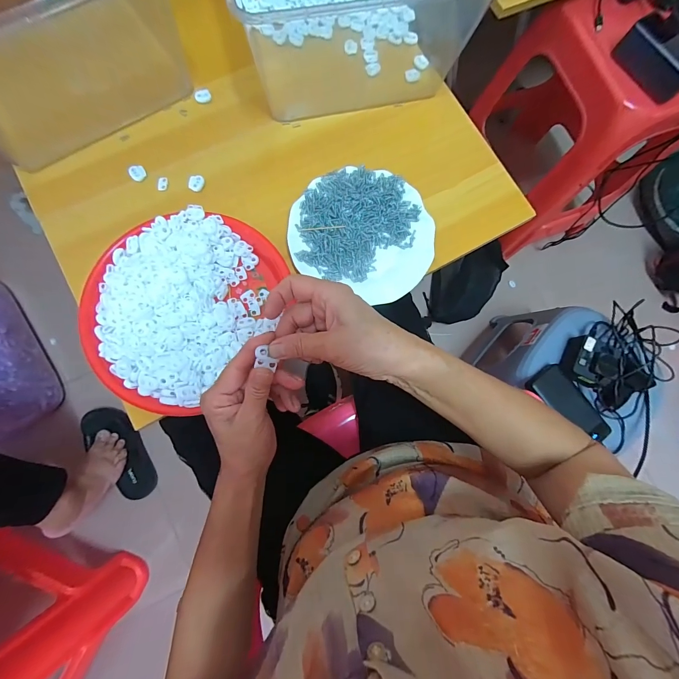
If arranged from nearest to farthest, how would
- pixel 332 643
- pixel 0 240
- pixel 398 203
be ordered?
1. pixel 332 643
2. pixel 398 203
3. pixel 0 240

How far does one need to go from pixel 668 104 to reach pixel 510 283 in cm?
48.2

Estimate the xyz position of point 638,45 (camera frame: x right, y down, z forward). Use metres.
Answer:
(0.479, -0.472, 0.515)

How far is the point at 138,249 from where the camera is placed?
37.1 centimetres

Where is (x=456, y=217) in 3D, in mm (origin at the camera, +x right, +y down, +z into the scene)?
(165, -172, 451)

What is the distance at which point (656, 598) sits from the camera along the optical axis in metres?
0.151

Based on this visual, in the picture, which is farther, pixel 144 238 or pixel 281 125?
pixel 281 125

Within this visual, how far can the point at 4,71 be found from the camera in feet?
1.304

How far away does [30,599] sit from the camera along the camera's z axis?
0.848 m

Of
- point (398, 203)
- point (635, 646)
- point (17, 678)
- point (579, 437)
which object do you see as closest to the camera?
point (635, 646)

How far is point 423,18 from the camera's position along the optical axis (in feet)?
1.553

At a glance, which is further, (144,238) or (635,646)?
(144,238)

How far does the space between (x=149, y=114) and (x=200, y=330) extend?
0.315 metres

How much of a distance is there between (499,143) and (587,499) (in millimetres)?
1166

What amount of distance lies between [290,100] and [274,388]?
0.412 metres

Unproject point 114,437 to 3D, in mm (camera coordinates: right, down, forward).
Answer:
(-547, 238, 780)

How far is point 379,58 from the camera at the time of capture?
0.470 meters

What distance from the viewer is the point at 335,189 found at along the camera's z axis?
1.358 feet

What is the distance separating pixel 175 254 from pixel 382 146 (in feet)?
1.079

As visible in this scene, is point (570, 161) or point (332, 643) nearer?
point (332, 643)

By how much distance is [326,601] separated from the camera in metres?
0.261

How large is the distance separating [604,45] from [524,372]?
22.57 inches

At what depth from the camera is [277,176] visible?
0.470 meters
